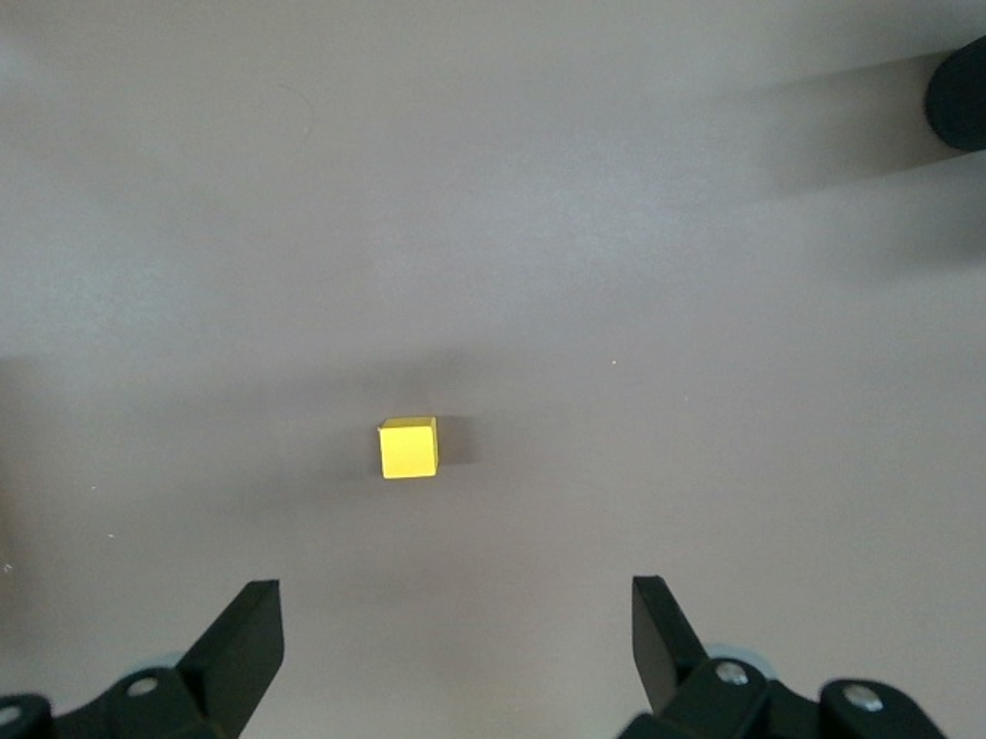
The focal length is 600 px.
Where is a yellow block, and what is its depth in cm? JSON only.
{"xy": [409, 439], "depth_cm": 56.2}
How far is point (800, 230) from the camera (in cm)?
56.7
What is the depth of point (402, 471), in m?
0.567
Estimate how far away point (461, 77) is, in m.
0.551
